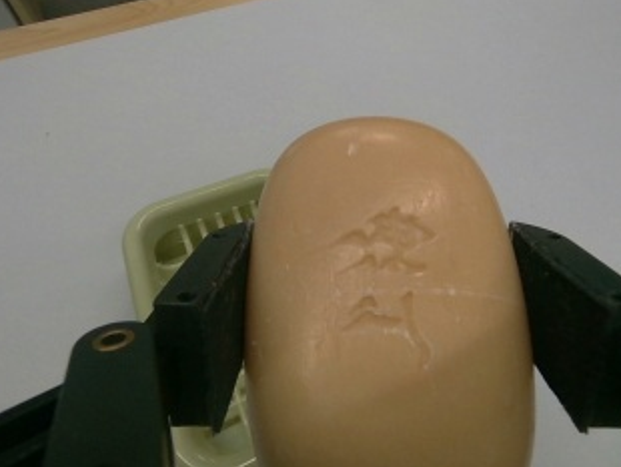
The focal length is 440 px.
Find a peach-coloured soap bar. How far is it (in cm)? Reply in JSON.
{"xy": [389, 357], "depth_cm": 7.1}
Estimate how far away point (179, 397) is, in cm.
7.0
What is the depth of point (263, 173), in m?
0.211
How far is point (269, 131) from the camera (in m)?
0.270
